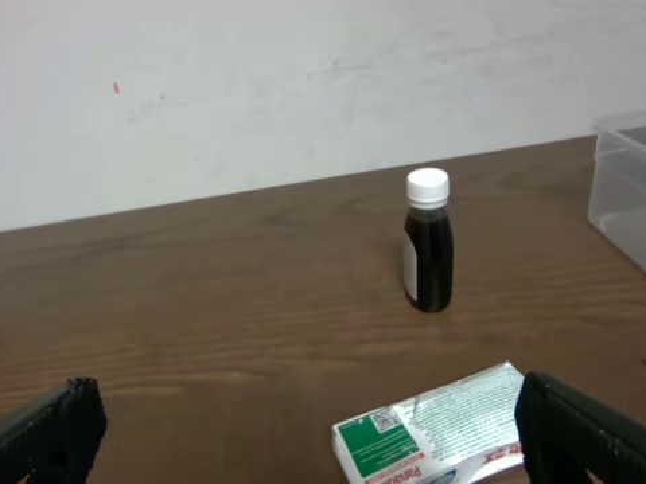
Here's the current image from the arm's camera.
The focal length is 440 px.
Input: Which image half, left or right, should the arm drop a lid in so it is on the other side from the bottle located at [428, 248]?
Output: left
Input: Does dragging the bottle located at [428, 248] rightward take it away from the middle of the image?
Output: yes
